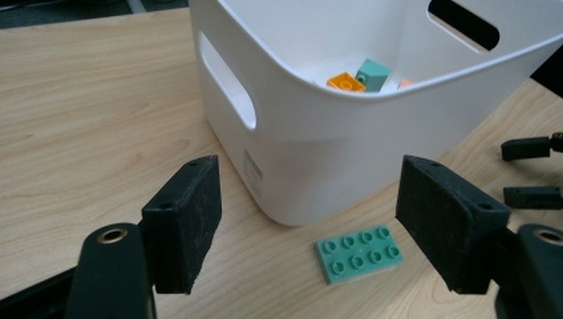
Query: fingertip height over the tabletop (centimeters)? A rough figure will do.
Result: 13 cm
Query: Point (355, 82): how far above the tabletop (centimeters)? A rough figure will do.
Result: 3 cm
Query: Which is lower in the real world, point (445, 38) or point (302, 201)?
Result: point (302, 201)
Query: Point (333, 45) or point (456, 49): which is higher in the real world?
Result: point (456, 49)
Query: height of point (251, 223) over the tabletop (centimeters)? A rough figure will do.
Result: 0 cm
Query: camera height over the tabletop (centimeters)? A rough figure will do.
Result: 22 cm
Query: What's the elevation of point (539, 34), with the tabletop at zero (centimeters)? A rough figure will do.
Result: 13 cm
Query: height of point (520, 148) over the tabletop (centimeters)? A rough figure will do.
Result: 2 cm
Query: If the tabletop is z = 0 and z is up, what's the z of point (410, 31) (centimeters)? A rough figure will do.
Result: 7 cm
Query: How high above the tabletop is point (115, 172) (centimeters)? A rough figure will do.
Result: 0 cm
